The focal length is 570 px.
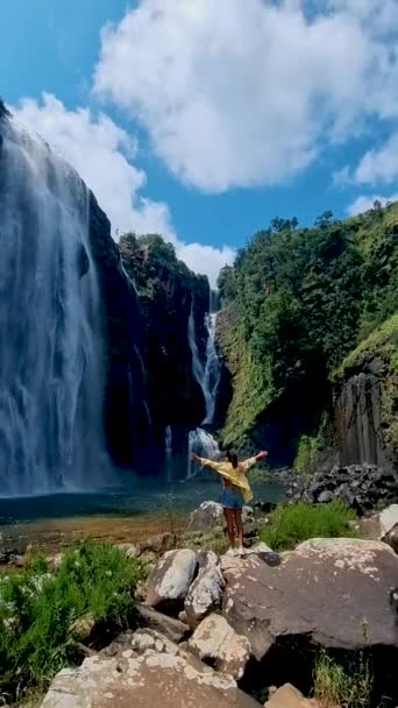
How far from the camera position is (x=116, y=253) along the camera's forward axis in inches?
1885

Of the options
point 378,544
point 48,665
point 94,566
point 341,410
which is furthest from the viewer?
point 341,410

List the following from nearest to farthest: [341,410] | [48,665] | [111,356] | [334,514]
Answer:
[48,665]
[334,514]
[341,410]
[111,356]

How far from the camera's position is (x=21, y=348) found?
117ft

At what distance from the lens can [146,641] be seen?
489 cm

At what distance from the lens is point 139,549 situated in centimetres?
902

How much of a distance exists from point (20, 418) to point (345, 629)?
101ft

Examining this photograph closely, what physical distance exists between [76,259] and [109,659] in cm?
3803

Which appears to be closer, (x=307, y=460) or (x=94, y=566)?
(x=94, y=566)

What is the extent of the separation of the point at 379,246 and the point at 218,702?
44442 millimetres

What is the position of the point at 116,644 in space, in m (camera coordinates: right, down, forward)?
(-0.72, 2.56, 5.00)

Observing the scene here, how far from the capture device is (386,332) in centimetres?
3148

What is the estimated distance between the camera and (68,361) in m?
37.8

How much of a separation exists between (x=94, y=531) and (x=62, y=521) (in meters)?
3.01

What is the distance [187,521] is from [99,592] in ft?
33.5

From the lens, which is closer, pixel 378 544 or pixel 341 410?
pixel 378 544

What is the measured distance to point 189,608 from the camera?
5621 millimetres

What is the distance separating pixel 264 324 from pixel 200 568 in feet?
125

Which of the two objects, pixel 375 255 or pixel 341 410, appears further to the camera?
pixel 375 255

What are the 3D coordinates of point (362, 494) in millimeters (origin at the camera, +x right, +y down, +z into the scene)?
(4887, 4192, 16906)

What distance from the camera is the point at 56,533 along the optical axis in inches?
564

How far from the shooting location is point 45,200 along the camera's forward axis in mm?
39156

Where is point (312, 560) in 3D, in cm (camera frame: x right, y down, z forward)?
(124, 225, 617)
